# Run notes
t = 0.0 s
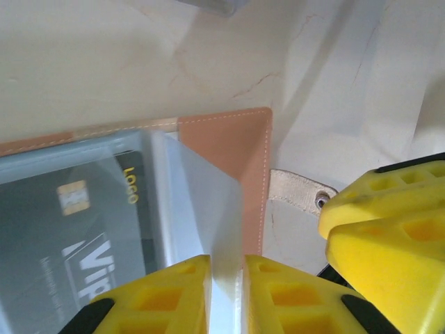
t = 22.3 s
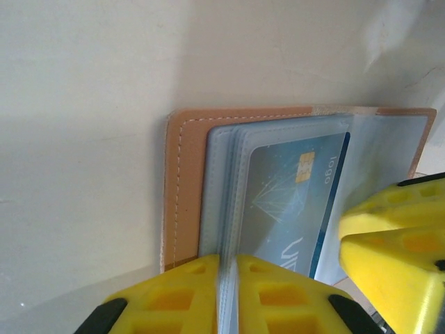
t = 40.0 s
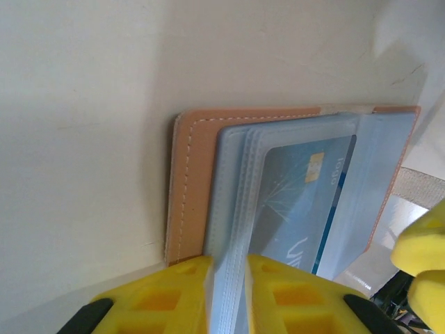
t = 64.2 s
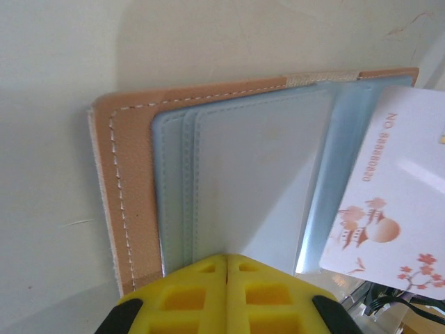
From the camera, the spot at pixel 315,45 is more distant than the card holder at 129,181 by 2.9 centimetres.
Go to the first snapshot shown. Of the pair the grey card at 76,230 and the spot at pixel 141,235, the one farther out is the spot at pixel 141,235.
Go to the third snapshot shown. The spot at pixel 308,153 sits 9.9 centimetres from the camera.
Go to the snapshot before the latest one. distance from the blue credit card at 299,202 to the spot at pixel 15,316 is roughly 9.3 centimetres
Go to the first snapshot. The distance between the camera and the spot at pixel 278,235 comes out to 22.8 centimetres.
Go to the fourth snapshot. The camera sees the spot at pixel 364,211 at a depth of 10.6 centimetres.
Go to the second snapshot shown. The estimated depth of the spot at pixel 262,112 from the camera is 8.5 centimetres.
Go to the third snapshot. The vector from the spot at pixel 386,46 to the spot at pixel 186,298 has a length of 13.0 centimetres.
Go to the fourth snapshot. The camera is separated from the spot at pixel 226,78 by 7.5 centimetres.
